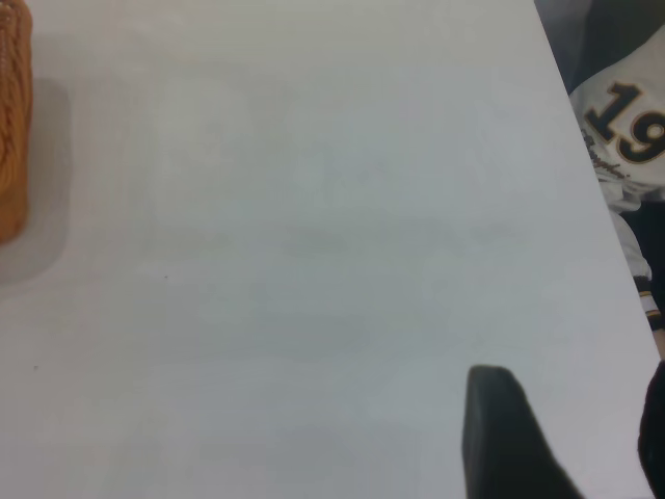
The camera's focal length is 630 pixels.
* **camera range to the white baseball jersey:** 596 mm
